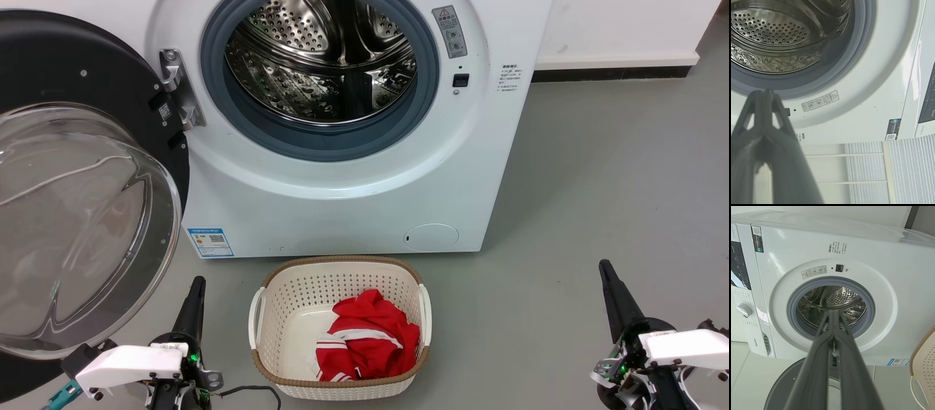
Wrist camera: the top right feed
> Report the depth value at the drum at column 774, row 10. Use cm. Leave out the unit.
76.3
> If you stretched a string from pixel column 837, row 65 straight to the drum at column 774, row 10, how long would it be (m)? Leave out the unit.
0.389
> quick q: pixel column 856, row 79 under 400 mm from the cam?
No.
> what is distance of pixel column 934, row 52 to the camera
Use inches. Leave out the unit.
19.9
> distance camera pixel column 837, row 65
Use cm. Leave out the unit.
50.6
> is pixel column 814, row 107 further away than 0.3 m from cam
Yes.
